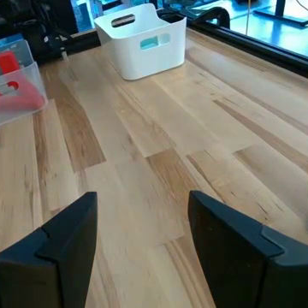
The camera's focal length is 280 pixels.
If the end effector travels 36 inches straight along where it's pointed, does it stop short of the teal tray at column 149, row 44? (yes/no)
No
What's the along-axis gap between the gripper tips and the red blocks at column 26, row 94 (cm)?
Still 37.9 centimetres.
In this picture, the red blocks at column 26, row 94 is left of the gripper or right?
Easy: left.
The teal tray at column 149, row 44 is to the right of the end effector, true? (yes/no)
Yes
